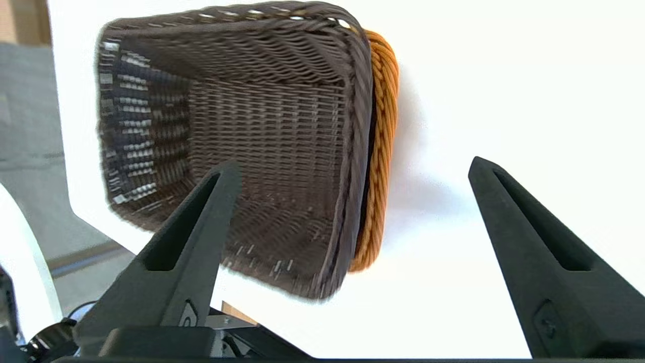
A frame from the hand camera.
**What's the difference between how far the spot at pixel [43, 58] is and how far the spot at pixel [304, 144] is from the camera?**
151.9 centimeters

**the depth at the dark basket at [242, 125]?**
39.0 centimeters

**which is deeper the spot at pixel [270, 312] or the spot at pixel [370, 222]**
the spot at pixel [270, 312]

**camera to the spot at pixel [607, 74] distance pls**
23.7 centimeters

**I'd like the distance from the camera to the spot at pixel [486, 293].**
30.8 centimeters

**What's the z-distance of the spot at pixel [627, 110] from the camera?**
23.5 centimeters

